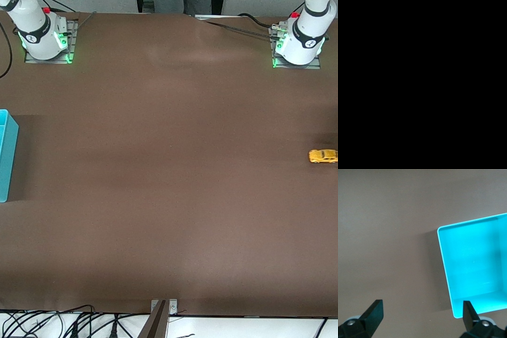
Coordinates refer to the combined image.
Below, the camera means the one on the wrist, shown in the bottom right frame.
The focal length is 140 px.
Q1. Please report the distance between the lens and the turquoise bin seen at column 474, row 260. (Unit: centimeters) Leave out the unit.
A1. 51.4

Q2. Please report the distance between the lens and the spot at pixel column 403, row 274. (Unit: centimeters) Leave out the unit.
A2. 53.9

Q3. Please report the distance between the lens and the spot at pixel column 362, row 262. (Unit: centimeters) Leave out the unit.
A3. 53.6

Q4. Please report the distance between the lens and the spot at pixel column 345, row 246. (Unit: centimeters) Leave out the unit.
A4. 52.5

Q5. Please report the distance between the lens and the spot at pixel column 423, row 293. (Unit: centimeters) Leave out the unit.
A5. 55.4

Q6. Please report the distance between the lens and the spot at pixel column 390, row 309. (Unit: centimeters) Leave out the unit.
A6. 57.7

